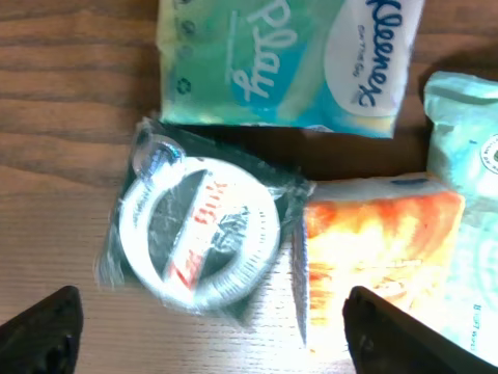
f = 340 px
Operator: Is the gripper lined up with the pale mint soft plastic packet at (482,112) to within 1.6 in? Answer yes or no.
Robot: no
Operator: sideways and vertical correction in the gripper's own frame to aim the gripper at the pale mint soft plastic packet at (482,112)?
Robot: right 8.7 cm / up 4.7 cm
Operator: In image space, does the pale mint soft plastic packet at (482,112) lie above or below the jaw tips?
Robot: above
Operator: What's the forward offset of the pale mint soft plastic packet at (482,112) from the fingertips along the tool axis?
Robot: 3.5 cm
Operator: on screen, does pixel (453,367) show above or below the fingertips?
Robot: below
